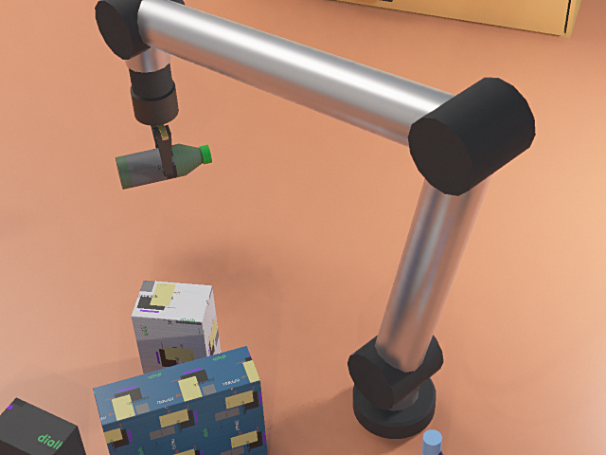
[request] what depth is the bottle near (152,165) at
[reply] 1.65 metres
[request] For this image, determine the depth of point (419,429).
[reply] 1.46 metres
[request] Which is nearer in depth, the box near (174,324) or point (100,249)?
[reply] the box near (174,324)
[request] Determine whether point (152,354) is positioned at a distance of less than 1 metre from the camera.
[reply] no
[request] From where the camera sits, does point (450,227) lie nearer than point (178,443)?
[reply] yes
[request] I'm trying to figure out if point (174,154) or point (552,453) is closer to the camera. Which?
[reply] point (552,453)
